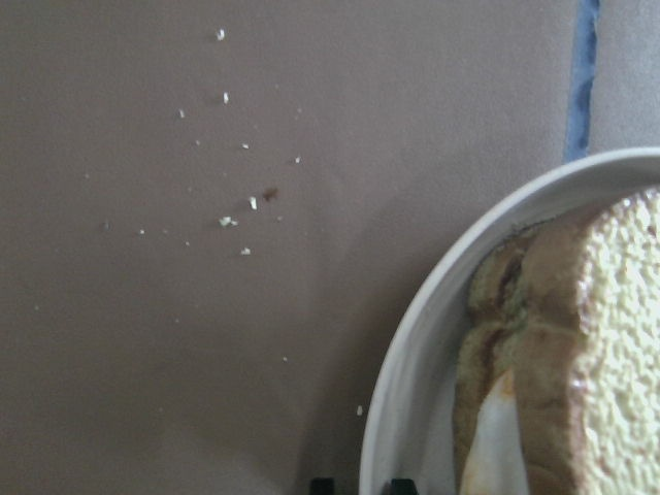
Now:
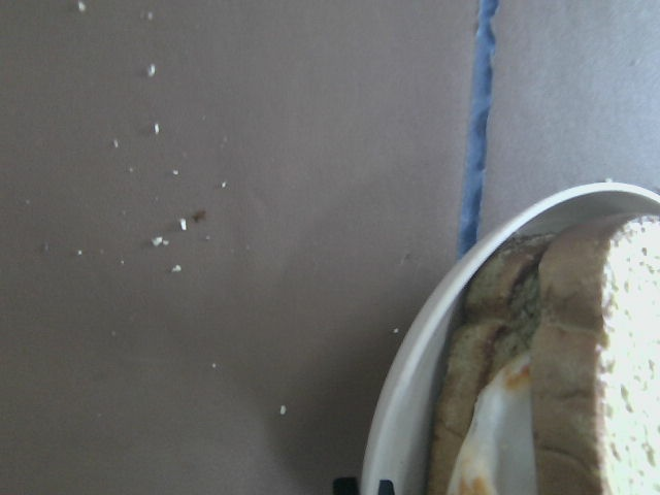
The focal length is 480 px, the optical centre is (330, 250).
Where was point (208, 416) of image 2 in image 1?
[277, 417]
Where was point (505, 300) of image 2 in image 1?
moved
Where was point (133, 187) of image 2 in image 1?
[200, 161]
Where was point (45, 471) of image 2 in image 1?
[103, 470]
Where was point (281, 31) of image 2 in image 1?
out of view
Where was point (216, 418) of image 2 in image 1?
[285, 420]
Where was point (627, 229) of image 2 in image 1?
moved
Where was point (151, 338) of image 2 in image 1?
[216, 328]
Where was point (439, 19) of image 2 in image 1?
out of view
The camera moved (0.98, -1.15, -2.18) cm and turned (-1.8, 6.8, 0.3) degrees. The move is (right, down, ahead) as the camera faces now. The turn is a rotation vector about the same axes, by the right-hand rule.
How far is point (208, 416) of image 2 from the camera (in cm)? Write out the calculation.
In image 1: (277, 417)
Lens distortion: small
With the camera's turn undone = (277, 417) rotated by (1.8, -6.8, -0.3) degrees = (220, 404)
Disparity in x = 220 - 208 = 12 px
Pixels from centre = 220 - 330 = -110 px
Depth = (focal length * move right - pixels from centre * move ahead) / disparity = (480 * 0.98 - (-110) * (-2.18)) / 12 = (470.4 - 239.8) / 12 = 230.6 / 12 = 19.2 cm
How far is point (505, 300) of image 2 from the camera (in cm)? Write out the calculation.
In image 1: it moved, so can't triangulate
Depth ≈ 16.3 cm
